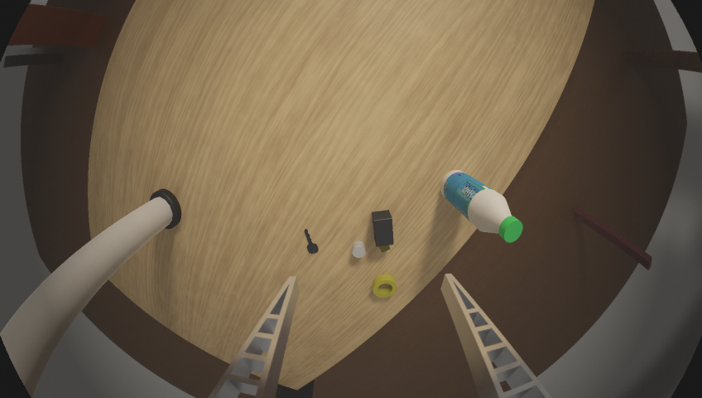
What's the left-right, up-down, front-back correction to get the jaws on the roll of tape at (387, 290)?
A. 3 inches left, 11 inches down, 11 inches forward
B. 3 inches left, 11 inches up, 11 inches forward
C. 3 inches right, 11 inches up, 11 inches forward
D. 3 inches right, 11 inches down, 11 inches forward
D.
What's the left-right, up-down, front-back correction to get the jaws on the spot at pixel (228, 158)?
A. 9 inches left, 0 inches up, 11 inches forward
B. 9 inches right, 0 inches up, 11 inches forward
A.
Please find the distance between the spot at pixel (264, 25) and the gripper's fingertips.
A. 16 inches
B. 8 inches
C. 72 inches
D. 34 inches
A.
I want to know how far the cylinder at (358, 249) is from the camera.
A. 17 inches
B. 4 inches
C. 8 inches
A.
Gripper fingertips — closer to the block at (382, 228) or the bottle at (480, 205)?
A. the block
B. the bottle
B.
